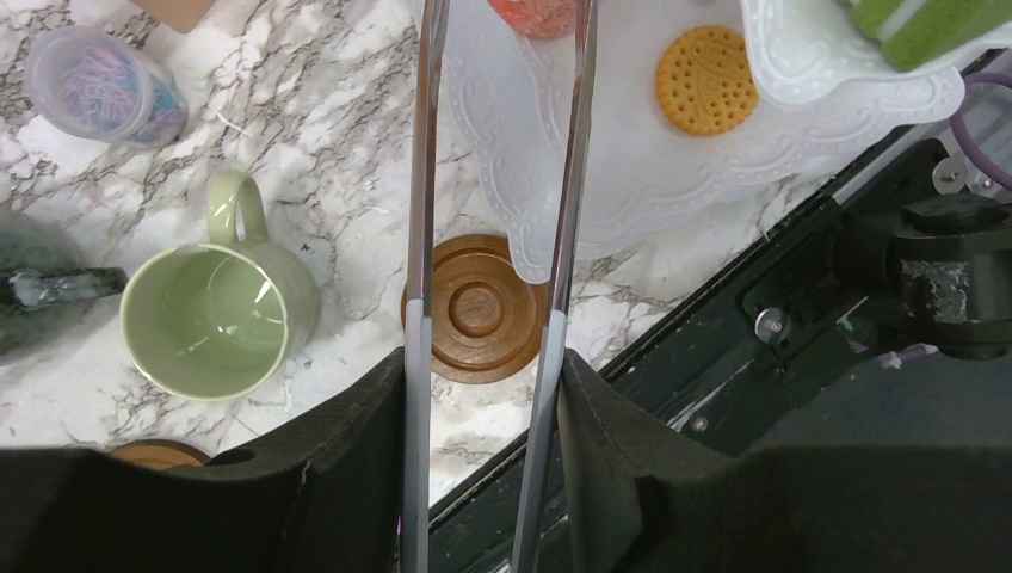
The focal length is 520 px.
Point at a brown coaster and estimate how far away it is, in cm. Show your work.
Location: (486, 305)
Opposite edges: (489, 235), (489, 382)
Apparent span = 382 - 235 = 147 px
Real span ≈ 10.8 cm
Distance = focal length * real span / apparent span = 520 * 10.8 / 147 = 38.2 cm
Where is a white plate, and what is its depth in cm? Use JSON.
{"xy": [813, 53], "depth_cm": 11.2}
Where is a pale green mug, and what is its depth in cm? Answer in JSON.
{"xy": [220, 307], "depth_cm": 34.4}
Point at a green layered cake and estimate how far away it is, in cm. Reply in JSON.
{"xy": [918, 29], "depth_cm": 10.3}
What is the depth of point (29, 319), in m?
0.288
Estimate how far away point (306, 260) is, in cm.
36.2
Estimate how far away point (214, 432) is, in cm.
37.3
